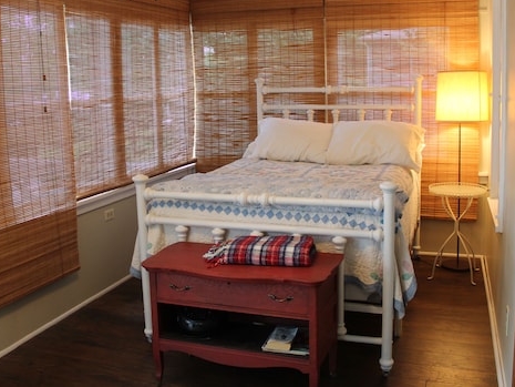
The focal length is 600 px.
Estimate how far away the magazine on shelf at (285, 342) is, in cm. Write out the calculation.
Edges: (261, 347), (309, 352)
True size ≈ 21.8 cm
Size in the image = sqrt((309 - 261)^2 + (352 - 347)^2) = 48 px
Depth = focal length * true size / size in the image = 600 * 21.8 / 48 = 272.5 cm
